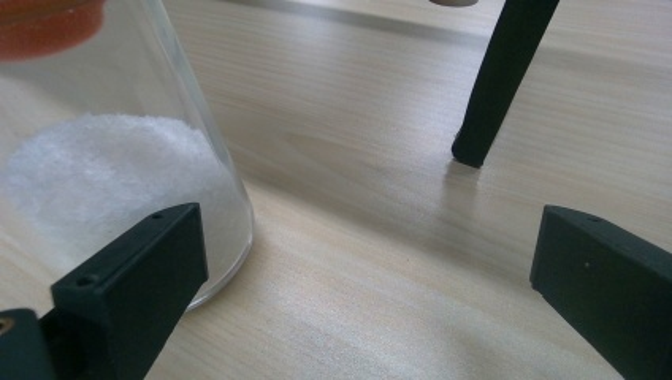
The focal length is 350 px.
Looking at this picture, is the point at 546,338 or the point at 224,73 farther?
the point at 224,73

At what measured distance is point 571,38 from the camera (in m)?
0.26

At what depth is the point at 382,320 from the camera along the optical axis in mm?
120

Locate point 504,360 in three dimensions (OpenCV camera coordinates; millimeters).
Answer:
(55, 55, 111)

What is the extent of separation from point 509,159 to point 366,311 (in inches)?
4.27

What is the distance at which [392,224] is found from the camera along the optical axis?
5.83 inches

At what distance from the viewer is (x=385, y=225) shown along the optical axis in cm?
14.8

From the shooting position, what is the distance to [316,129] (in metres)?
0.19

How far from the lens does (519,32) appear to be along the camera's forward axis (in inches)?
4.61

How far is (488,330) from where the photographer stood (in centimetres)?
11.7

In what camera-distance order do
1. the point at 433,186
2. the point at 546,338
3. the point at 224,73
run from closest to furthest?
the point at 546,338
the point at 433,186
the point at 224,73

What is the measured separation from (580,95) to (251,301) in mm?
220

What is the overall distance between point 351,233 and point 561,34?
0.813 ft

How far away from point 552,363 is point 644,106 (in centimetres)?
17.3

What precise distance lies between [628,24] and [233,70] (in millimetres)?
307

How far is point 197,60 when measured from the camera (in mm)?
253

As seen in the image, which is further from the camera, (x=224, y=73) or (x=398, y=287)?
(x=224, y=73)

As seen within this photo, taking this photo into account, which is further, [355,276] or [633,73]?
[633,73]

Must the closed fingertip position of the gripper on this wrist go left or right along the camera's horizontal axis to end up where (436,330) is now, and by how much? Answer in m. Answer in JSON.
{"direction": "right", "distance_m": 0.026}

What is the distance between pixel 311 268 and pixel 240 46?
0.664ft

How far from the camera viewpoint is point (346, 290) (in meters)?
0.13

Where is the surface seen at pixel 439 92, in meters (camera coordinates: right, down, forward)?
(0.065, -0.061, 0.214)

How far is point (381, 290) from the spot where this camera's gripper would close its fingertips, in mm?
36

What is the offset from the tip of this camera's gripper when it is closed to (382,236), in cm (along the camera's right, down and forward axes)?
(1.1, 1.3, 3.2)

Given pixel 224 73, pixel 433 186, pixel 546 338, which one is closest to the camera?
pixel 546 338

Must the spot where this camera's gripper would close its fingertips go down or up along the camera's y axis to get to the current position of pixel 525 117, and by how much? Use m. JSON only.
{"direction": "up", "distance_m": 0.047}

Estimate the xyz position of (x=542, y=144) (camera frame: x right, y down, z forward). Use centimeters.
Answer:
(10.8, -2.3, 17.9)
